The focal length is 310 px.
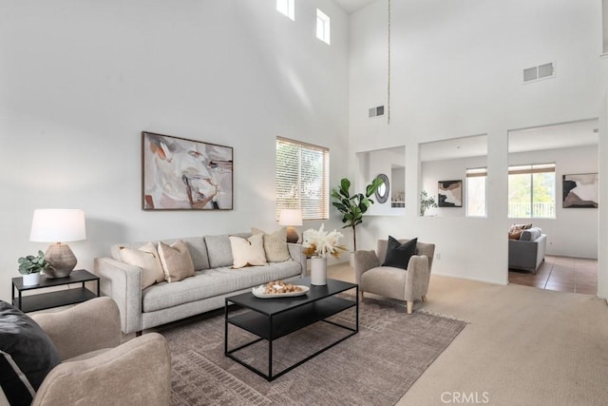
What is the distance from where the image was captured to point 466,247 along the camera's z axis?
5.29m

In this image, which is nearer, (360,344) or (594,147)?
(360,344)

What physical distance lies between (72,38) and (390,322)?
4.34 metres

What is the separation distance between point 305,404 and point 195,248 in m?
2.40

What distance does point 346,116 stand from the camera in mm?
6730

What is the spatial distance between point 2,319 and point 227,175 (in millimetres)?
3400

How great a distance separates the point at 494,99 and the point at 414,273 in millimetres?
3373

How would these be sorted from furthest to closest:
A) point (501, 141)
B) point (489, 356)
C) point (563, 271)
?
point (563, 271) → point (501, 141) → point (489, 356)

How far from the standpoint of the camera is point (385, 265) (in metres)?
4.06

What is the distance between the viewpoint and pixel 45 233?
8.58ft

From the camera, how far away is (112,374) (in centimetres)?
121

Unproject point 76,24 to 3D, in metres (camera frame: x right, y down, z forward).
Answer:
(-2.31, -1.81, 3.19)

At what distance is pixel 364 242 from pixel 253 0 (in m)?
4.83

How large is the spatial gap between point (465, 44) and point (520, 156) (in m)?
4.73

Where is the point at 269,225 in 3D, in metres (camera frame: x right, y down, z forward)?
(-0.57, 0.37, 5.11)

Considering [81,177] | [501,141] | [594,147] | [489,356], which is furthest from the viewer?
[594,147]

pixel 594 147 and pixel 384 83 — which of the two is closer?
pixel 384 83

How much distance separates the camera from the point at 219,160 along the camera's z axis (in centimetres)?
440

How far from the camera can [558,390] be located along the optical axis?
6.79ft

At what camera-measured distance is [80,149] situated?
10.6 feet

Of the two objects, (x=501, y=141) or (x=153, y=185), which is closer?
(x=153, y=185)

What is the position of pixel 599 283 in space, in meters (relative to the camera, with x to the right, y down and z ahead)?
(3.95, 1.08, 4.19)

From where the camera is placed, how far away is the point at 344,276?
538 cm
